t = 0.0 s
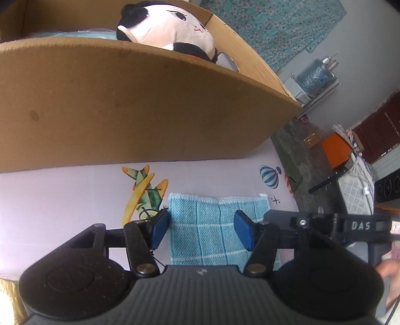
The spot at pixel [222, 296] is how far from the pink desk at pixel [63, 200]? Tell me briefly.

Best guess: 155 millimeters.

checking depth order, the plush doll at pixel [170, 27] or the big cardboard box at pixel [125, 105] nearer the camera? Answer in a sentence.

That's the big cardboard box.

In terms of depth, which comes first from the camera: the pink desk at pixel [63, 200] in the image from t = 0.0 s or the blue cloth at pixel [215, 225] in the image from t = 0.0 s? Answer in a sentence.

It's the pink desk.

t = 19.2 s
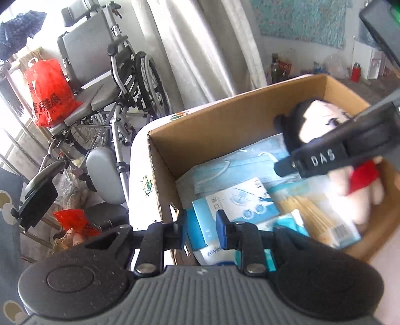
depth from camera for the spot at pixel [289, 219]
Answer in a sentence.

The depth is 211 millimeters.

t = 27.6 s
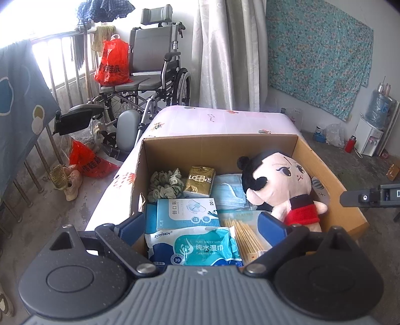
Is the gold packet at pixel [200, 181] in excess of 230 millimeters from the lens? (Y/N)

Y

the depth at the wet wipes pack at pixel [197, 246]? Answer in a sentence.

It's roughly 276 millimeters from the lens.

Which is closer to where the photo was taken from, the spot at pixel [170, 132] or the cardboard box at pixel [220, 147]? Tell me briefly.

The cardboard box at pixel [220, 147], I think.

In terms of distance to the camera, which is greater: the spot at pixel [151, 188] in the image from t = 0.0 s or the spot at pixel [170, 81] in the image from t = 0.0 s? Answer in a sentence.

The spot at pixel [151, 188] in the image from t = 0.0 s is farther.

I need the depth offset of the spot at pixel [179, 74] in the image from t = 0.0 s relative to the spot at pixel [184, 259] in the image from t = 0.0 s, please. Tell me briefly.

Something like -54 millimeters.

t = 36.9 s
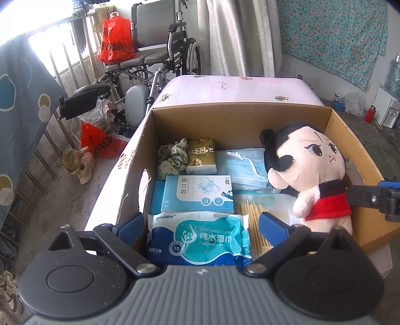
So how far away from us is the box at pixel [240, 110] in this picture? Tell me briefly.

Approximately 351 millimeters.

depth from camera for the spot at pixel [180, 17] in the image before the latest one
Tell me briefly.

Estimated at 1469 millimeters.

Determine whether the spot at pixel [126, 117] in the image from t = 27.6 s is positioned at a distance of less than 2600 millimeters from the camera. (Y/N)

Y

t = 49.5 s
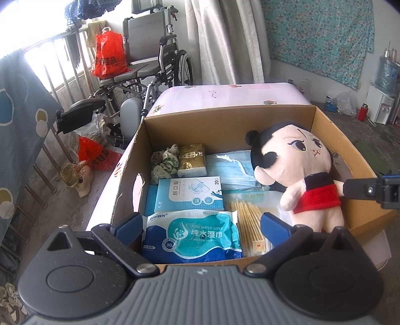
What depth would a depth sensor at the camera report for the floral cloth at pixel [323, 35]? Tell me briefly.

1143 millimeters from the camera.

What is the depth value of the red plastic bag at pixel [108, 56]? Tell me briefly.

Maybe 1051 millimeters.

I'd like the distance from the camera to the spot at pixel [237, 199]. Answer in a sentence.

I'd estimate 318 millimeters.

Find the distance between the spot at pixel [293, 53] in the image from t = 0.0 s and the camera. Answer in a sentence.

The depth is 1434 millimeters.

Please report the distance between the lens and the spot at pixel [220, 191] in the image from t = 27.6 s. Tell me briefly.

411 millimeters, roughly.

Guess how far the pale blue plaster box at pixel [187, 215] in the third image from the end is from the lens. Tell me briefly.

331 millimeters from the camera.

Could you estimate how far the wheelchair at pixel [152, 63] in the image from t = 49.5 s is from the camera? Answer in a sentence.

I'd say 1301 millimeters.

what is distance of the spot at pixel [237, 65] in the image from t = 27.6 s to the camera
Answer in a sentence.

I'd say 1168 millimeters.

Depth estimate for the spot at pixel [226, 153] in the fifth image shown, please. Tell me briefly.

Estimated at 413 millimeters.

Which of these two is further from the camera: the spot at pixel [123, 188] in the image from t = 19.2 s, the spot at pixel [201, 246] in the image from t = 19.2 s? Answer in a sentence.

The spot at pixel [123, 188] in the image from t = 19.2 s is further.

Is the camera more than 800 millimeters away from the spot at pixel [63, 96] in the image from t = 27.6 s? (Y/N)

Y

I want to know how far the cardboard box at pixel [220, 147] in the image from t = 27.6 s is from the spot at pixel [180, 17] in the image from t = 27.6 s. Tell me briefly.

About 1894 millimeters, straight-line.

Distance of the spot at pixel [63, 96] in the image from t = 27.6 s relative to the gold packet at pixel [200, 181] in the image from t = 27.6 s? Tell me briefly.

1665 millimeters or so.

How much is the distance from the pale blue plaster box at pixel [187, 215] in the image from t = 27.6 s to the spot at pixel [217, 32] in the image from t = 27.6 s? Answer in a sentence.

That's roughly 1120 millimeters.

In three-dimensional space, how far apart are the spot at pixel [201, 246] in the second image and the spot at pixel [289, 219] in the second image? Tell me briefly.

About 120 millimeters, straight-line.

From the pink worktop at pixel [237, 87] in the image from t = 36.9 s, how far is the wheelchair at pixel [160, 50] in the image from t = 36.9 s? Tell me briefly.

About 854 millimeters.

